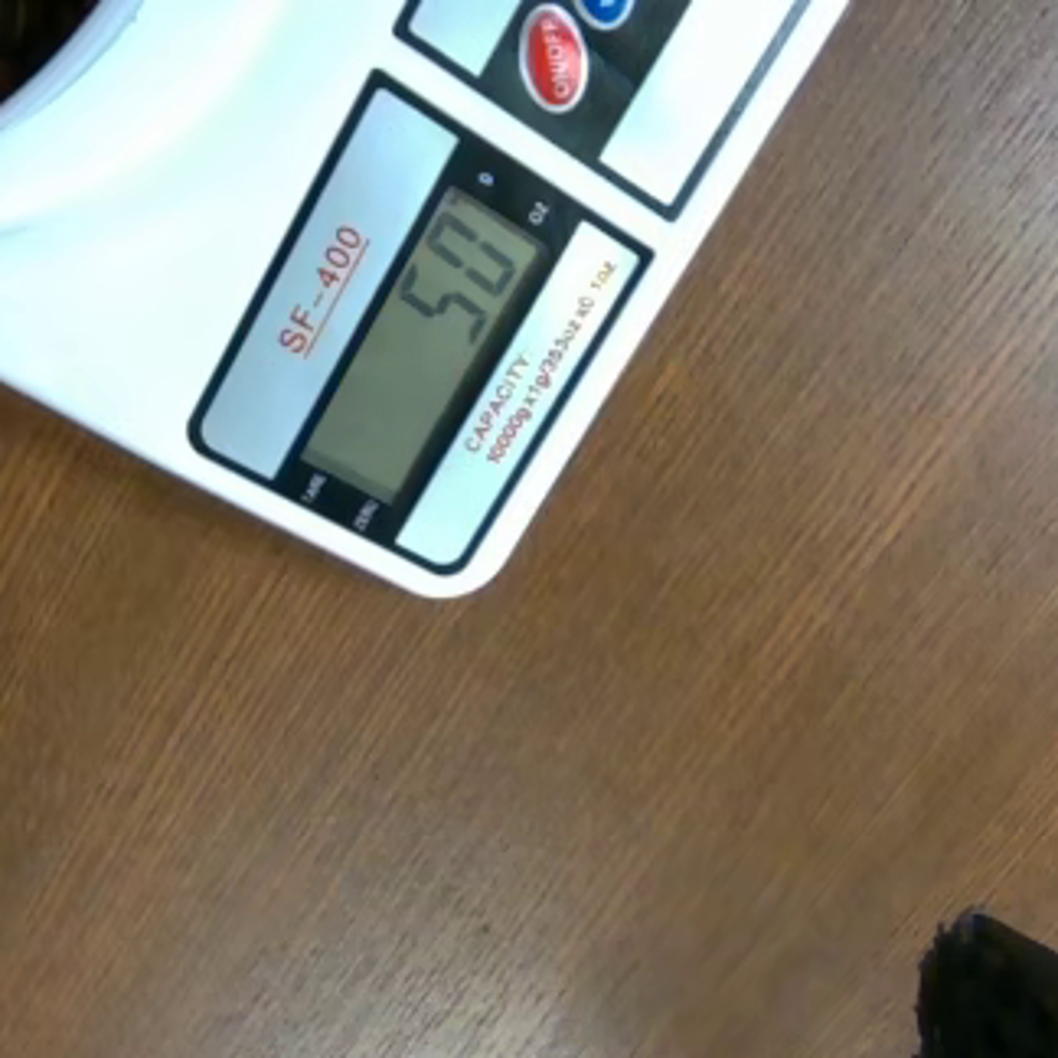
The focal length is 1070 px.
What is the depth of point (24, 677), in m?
0.215
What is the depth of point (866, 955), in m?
0.245
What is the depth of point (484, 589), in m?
0.214
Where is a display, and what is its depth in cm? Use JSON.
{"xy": [478, 262], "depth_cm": 17.9}
